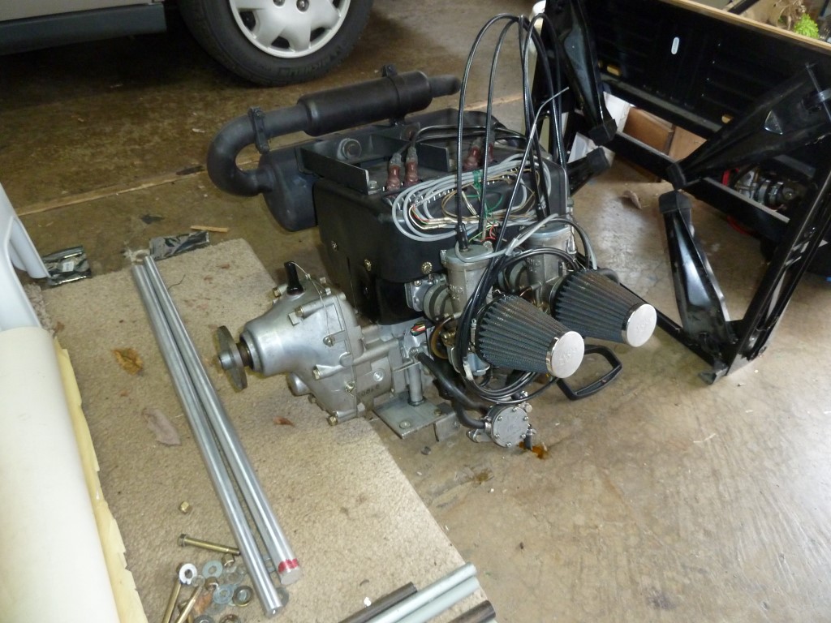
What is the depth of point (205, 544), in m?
0.73
